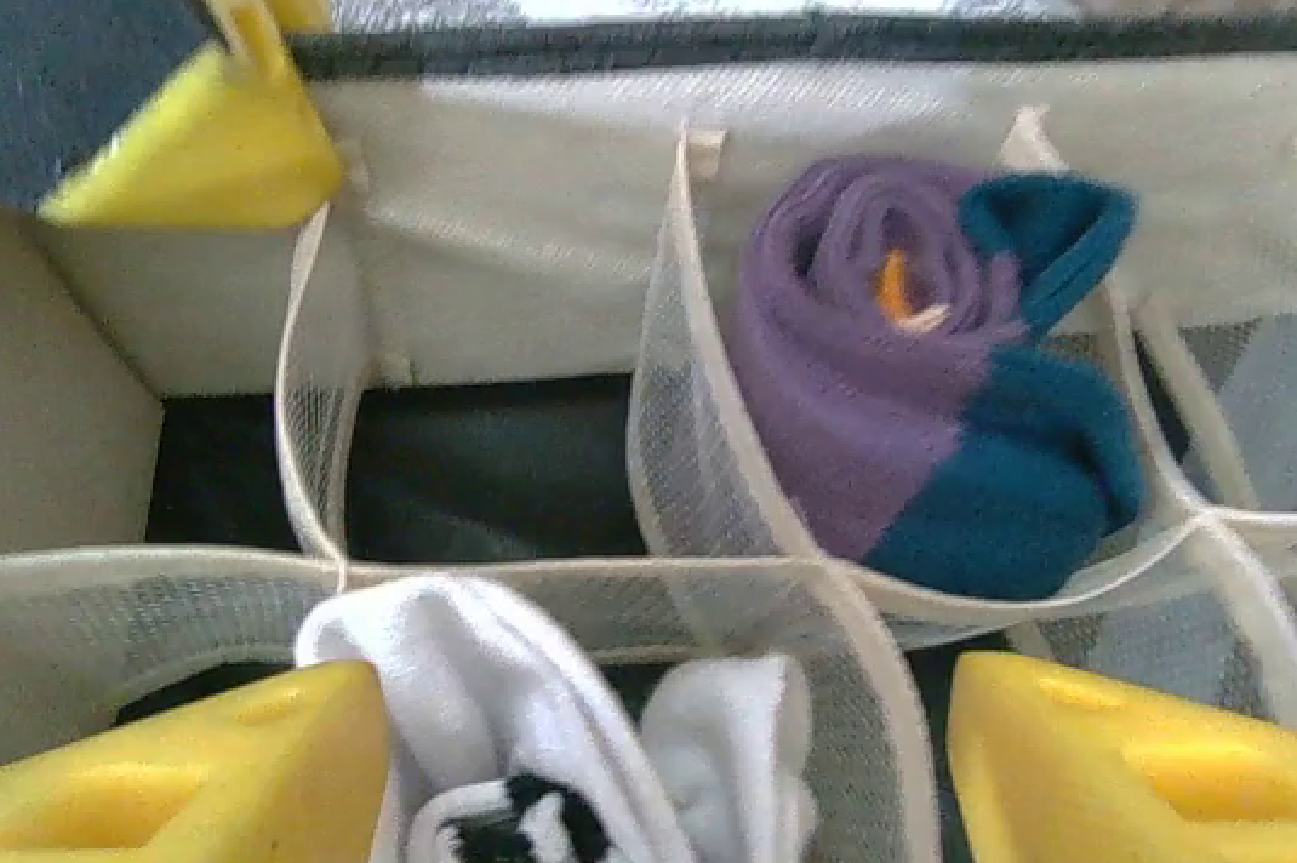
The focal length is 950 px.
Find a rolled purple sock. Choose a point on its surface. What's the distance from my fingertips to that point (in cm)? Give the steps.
Where the fingertips would meet: at (671, 704), depth ~ 9.3 cm
Rolled purple sock: at (871, 345), depth ~ 13.2 cm
Ahead = object depth - fingertip depth = 13.2 - 9.3 = 3.9 cm
Right of the fingertips ~ 2.8 cm
Down from the fingertips ~ -3.5 cm
Total distance = sqrt(ahead**2 + right**2 + down**2) = sqrt(3.9**2 + 2.8**2 + (-3.5)**2) = 5.9 cm
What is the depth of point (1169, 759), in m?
0.071
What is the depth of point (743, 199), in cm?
17.8
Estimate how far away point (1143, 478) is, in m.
0.141
